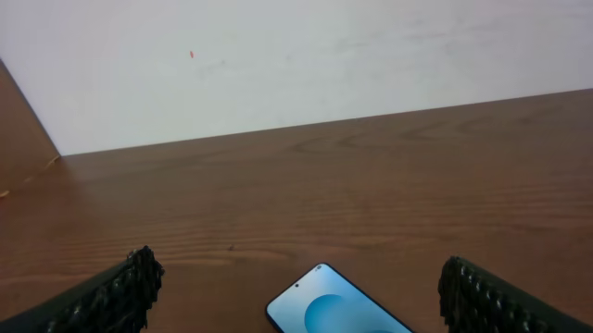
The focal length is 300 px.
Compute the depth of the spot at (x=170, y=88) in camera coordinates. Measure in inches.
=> 22.9
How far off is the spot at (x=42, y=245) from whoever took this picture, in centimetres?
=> 39.3
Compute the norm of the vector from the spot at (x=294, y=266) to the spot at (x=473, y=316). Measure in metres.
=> 0.240
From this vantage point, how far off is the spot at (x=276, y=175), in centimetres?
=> 46.3
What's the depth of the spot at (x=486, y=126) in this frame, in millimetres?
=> 508
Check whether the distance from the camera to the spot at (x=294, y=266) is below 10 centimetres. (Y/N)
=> N.
